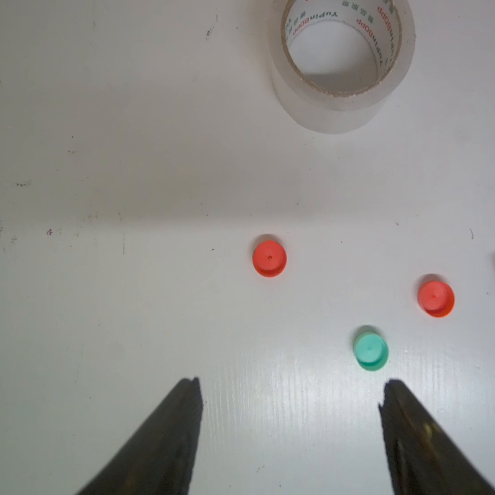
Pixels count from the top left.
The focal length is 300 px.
Query: If the image is rotated 180 degrees, which side of the small green cap near (x=369, y=346) does the red cap near (x=271, y=256) end up on: left or right?
Result: right
Query: Suppose a coordinate system puts the small green cap near (x=369, y=346) at a higher x than the red cap near (x=271, y=256). Toward which image side, right or left, does x increase?
Result: right
